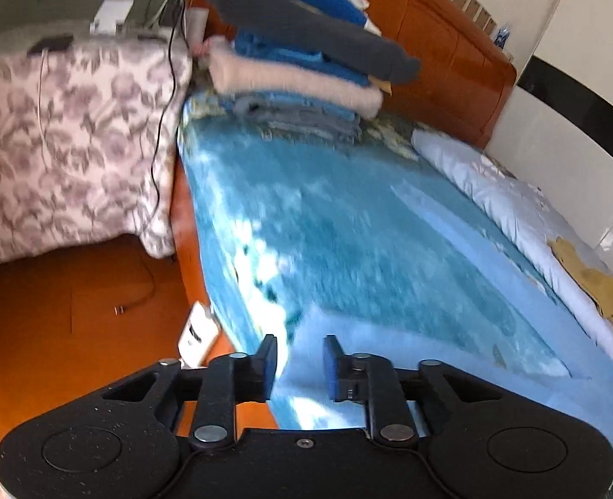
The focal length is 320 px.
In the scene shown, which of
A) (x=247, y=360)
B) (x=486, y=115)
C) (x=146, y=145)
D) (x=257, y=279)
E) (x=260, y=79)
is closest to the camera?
(x=247, y=360)

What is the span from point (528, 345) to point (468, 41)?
1415 mm

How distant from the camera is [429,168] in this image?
78.8 cm

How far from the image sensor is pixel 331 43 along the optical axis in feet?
1.521

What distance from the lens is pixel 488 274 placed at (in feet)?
1.464

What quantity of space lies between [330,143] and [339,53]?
0.174 m

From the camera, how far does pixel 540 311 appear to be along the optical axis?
1.425 ft

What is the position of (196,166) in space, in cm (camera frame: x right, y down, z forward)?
(-15.2, -11.5, 41.3)

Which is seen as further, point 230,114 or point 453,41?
point 453,41

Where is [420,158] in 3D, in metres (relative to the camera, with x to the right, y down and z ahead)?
(0.314, -0.253, 0.819)

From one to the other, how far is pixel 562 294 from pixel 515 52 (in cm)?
182.3

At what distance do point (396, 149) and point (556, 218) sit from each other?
1.012m

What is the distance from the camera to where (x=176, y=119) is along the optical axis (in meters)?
0.507

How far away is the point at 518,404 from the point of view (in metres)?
0.060

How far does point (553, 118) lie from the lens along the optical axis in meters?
1.450

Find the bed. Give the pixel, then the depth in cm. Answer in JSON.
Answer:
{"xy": [344, 243], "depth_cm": 34.1}

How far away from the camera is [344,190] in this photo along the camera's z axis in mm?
440

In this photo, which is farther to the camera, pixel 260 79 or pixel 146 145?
pixel 146 145
